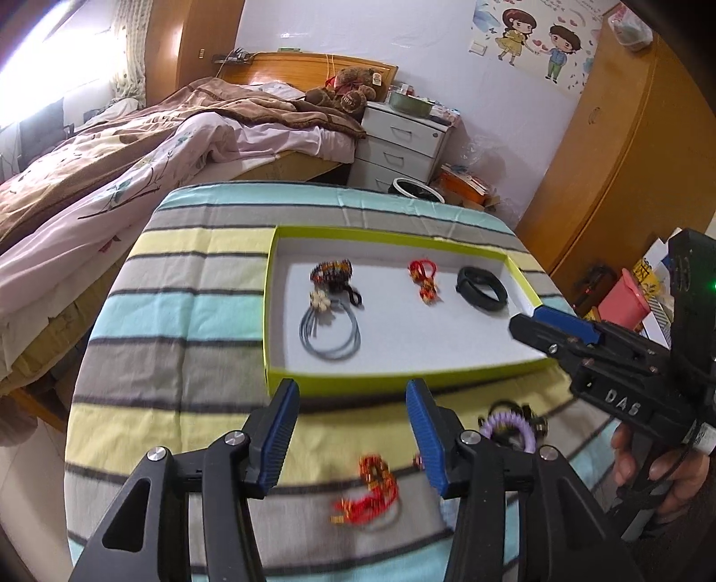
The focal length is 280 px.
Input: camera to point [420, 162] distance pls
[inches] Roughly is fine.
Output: The range from the camera to point [420, 162] is 44 inches.
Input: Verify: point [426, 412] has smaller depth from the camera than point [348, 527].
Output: yes
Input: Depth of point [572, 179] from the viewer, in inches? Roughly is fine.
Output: The distance between the lens and point [572, 179] is 32 inches.
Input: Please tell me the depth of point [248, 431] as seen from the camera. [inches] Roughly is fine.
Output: Measured from the camera, point [248, 431] is 3 inches away.
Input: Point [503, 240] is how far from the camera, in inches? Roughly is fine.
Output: The distance between the lens and point [503, 240] is 16 inches.
